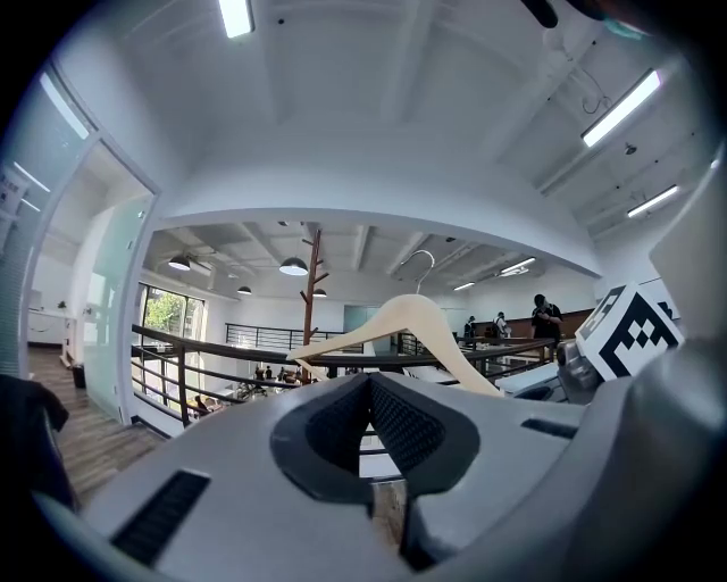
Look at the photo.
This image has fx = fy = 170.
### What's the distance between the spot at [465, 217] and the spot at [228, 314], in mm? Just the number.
9070

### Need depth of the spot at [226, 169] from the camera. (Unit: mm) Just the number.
1413

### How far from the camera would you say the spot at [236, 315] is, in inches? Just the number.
263.6

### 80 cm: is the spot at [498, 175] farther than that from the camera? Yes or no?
yes

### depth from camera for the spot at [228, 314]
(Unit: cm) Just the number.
664.2

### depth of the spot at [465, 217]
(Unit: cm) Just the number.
160.7

